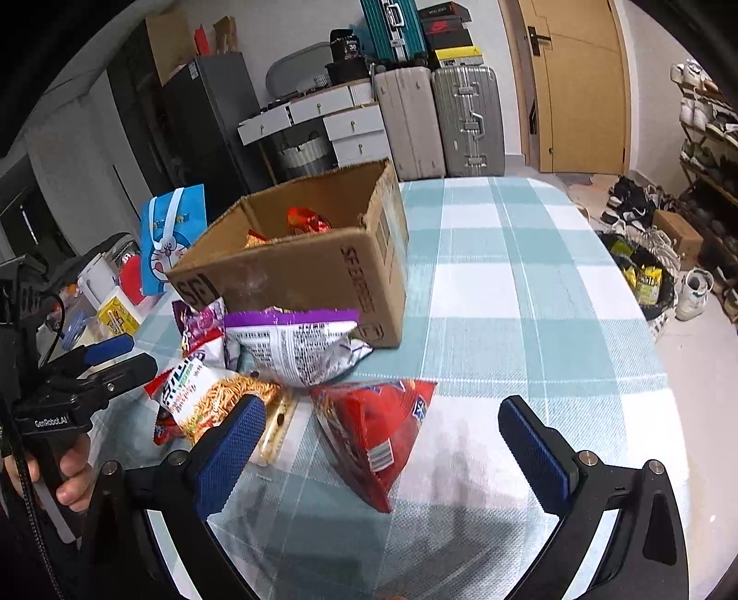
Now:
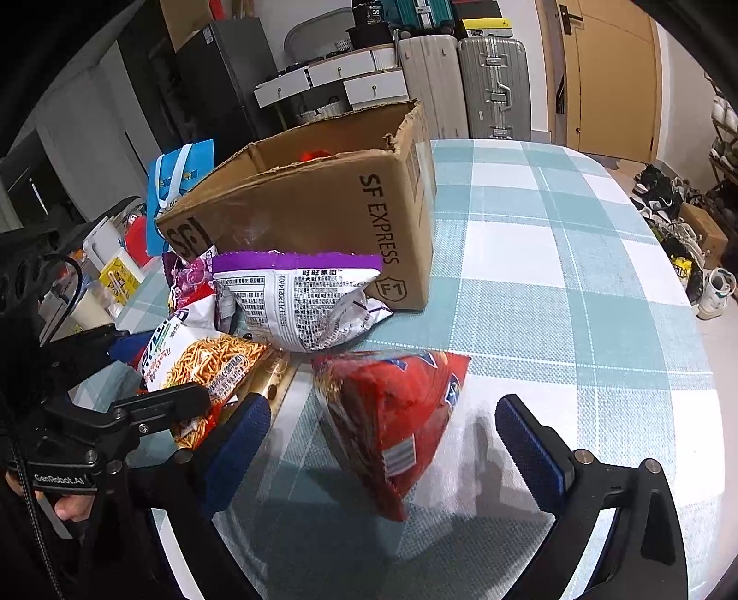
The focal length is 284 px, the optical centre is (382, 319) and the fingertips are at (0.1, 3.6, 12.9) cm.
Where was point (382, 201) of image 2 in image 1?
[359, 266]
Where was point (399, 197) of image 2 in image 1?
[371, 264]
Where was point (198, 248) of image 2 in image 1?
[206, 299]
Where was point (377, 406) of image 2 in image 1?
[363, 417]
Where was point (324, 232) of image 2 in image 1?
[313, 290]
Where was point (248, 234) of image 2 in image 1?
[251, 290]
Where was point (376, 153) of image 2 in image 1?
[352, 230]
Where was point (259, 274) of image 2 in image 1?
[265, 329]
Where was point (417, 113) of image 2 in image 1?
[387, 177]
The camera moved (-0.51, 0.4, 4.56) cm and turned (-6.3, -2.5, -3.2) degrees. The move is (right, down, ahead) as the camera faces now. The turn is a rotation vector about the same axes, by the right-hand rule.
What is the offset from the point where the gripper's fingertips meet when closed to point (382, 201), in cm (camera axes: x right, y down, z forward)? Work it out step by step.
In image 1: (359, 266)
Lens distortion: too large to triangulate
Depth ≈ 13.4 cm
Right of the camera ≈ 0.0 cm
Down from the camera ≈ -5.9 cm
From the fingertips = (right, down, depth) - fingertips = (0.0, -5.9, 13.4) - (0.1, 3.6, 12.9) = (-0.1, -9.5, 0.5) cm
Between the fingers? no
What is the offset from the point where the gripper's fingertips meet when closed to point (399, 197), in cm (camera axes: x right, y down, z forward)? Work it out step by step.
In image 1: (371, 264)
Lens distortion: too large to triangulate
Depth ≈ 13.1 cm
Right of the camera ≈ 0.8 cm
Down from the camera ≈ -6.0 cm
From the fingertips = (right, down, depth) - fingertips = (0.8, -6.0, 13.1) - (0.1, 3.6, 12.9) = (0.7, -9.6, 0.2) cm
Between the fingers? no
